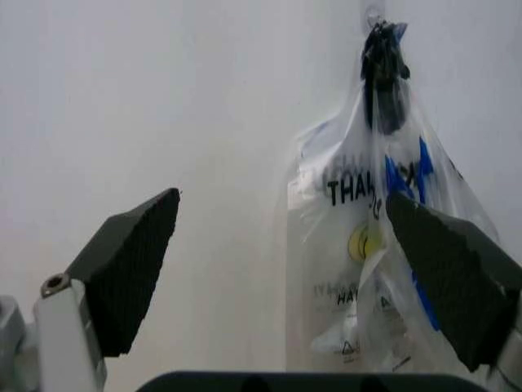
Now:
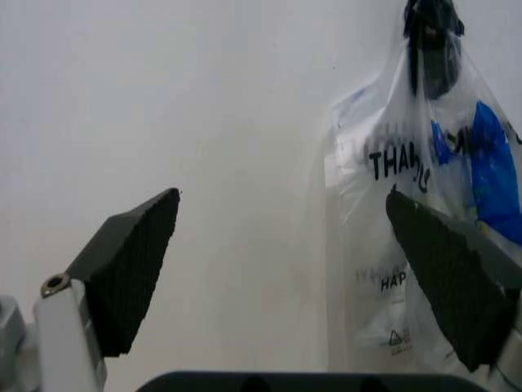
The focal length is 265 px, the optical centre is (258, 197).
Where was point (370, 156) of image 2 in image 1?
[328, 184]
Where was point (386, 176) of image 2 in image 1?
[342, 203]
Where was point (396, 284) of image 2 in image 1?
[352, 300]
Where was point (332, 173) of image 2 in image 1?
[294, 198]
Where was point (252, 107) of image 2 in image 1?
[223, 134]
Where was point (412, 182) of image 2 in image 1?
[368, 208]
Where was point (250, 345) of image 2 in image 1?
[220, 349]
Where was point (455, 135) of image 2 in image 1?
[407, 167]
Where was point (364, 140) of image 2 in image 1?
[323, 170]
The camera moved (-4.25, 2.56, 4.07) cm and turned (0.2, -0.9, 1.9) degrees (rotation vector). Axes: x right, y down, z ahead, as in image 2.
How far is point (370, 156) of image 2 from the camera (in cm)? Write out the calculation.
In image 1: (328, 184)
Lens distortion: small, but non-square pixels can throw off triangulation
Depth ≈ 37.1 cm
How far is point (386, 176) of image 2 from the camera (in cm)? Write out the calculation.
In image 1: (342, 203)
Lens distortion: small
Without the rotation = (342, 203) rotated by (-0.2, 0.9, -1.9) degrees = (347, 201)
Shift in x = 347 - 386 = -39 px
Pixels from centre = 347 - 258 = 89 px
Depth = (focal length × move right - pixels from centre × move ahead) / shift = (265 × (-4.25) - 89 × 4.07) / (-39) = (-1126.25 - 362.23) / (-39) = -1488.48 / (-39) = 38.2 cm
